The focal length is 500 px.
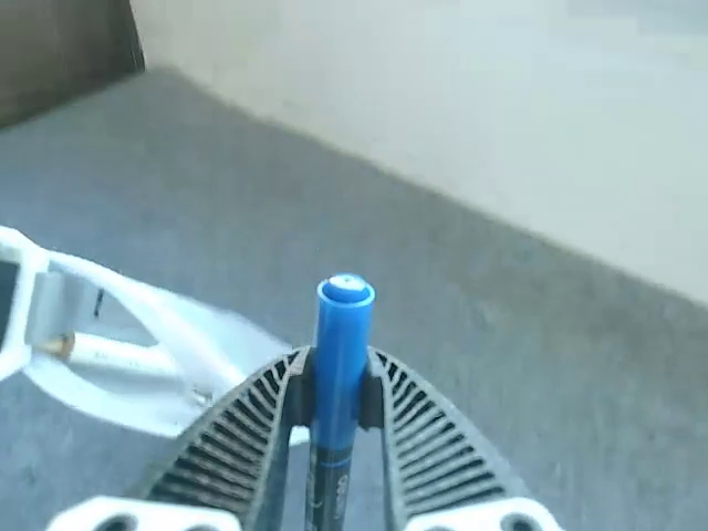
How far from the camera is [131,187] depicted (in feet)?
1.750

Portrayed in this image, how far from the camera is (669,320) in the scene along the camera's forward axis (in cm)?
45.6

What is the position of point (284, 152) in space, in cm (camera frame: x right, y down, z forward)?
(-10.1, -13.9, 60.9)

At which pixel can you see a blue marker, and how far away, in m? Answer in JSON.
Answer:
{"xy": [343, 332], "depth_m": 0.117}

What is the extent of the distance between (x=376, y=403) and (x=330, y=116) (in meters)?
0.516

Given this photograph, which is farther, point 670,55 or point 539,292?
point 539,292

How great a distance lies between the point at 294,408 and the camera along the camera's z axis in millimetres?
118

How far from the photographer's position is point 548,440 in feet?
1.183

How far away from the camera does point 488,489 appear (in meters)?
0.084

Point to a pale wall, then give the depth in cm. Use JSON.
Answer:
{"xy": [498, 110], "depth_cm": 46.5}

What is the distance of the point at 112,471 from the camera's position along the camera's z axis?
32.2 cm

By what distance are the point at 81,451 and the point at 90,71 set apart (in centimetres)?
57.2

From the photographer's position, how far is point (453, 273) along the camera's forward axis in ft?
1.570

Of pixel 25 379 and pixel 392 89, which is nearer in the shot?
pixel 25 379

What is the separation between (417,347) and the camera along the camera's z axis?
0.412m

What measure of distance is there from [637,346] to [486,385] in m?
0.147

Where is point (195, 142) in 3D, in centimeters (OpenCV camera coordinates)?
(-20.9, -15.1, 60.7)

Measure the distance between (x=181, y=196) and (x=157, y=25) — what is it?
31.2 cm

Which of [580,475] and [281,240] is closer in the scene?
[580,475]
